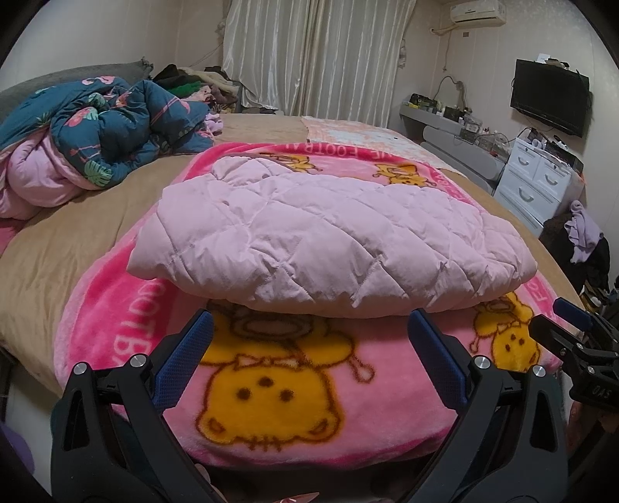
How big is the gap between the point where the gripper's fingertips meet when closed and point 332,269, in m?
0.10

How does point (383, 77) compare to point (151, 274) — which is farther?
point (383, 77)

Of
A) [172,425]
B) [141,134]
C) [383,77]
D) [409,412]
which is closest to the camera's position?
[172,425]

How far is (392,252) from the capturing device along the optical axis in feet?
0.78

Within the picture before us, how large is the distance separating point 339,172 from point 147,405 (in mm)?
716

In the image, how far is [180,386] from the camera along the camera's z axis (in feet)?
0.24

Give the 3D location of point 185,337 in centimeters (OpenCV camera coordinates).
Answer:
(-5.1, 3.7, 8.3)

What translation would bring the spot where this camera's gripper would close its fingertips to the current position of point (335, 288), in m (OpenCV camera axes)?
(0.025, 0.005, 0.092)

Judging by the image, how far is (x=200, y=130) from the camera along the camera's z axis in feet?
2.93

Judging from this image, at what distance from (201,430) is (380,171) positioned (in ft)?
2.67

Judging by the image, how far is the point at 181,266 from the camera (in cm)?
19.6

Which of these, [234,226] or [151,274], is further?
[234,226]

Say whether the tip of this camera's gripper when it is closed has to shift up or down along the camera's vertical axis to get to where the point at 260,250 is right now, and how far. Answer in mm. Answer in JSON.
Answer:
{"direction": "up", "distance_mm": 31}

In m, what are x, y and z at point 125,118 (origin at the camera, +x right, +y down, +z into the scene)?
(-0.635, -0.440, 0.548)

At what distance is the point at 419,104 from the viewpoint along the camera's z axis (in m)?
2.42

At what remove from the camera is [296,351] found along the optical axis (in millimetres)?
239

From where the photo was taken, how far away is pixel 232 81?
2.11 m

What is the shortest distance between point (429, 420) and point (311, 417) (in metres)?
0.13

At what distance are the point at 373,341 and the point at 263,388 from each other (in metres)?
0.14

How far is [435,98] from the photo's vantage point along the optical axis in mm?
2379

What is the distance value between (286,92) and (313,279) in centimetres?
280.3

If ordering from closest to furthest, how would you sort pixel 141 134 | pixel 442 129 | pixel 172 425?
1. pixel 172 425
2. pixel 141 134
3. pixel 442 129

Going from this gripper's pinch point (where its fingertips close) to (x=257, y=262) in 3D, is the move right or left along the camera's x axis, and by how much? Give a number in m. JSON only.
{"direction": "left", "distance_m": 0.047}

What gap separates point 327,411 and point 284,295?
128 millimetres

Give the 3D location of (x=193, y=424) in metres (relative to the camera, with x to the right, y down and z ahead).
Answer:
(-0.114, 0.176, 0.165)

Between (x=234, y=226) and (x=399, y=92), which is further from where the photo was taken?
(x=399, y=92)

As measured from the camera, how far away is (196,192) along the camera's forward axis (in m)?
0.27
